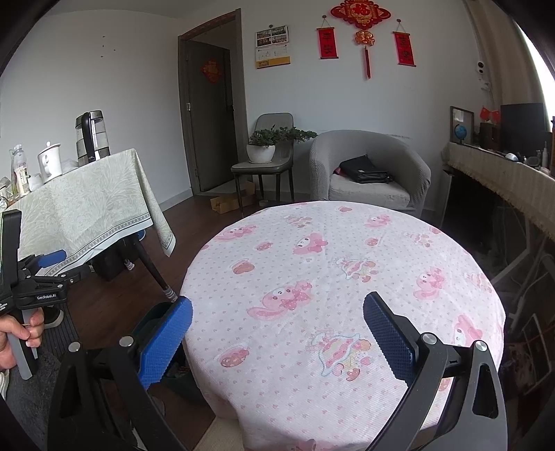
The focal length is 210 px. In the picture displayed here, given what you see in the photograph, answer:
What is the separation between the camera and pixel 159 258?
127.1cm

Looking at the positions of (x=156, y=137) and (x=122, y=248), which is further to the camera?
(x=156, y=137)

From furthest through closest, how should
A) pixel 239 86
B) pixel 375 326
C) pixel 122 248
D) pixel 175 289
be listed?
1. pixel 239 86
2. pixel 122 248
3. pixel 175 289
4. pixel 375 326

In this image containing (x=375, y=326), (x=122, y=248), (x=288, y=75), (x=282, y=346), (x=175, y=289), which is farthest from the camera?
(x=288, y=75)

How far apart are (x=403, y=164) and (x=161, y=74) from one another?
244.3 centimetres

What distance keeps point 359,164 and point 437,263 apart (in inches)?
48.45

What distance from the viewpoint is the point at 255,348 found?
7.19 inches

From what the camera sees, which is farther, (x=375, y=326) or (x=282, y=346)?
(x=282, y=346)

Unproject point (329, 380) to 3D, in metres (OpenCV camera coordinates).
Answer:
(0.046, 0.134, 0.145)

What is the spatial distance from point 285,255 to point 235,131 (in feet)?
9.714

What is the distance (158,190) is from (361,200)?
198.1 centimetres

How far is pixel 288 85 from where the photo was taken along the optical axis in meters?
1.520

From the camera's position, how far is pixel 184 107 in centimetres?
203.8

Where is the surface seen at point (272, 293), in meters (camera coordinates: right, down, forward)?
(-0.006, 0.083, 0.254)

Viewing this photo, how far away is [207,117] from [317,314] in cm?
275.7

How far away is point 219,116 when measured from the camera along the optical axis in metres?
2.520

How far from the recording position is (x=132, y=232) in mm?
620

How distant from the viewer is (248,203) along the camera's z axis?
1.964 m

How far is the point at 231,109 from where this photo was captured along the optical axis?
8.749ft

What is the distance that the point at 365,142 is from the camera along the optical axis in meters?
1.412

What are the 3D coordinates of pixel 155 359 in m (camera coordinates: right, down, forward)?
(-0.050, 0.053, 0.063)

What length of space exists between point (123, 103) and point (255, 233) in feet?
6.856

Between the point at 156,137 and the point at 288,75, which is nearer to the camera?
the point at 288,75
